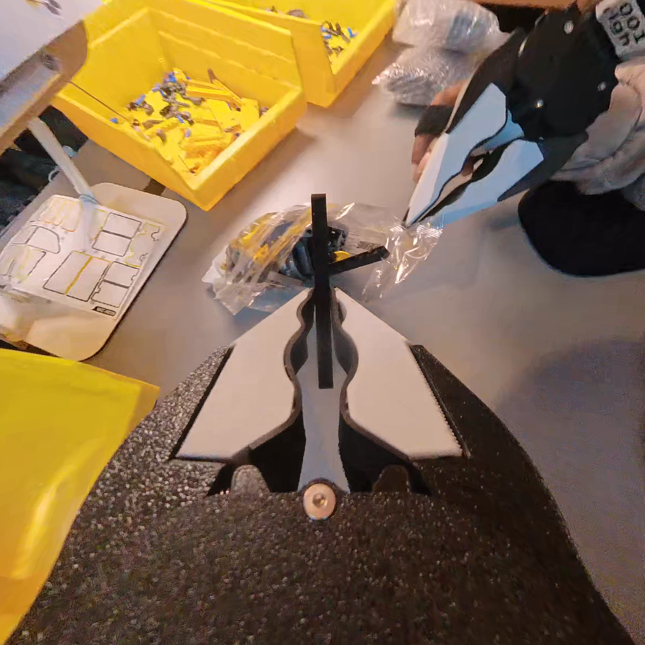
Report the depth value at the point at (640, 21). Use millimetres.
Its depth is about 149 mm.
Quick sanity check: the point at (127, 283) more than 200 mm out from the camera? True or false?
True.
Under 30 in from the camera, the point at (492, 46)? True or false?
True.
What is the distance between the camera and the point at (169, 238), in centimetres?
Roughly 35.7 cm from the viewpoint.
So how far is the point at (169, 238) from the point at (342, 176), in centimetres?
Approximately 23.4 cm.
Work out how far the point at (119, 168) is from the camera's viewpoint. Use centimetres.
Approximately 41.8 cm.
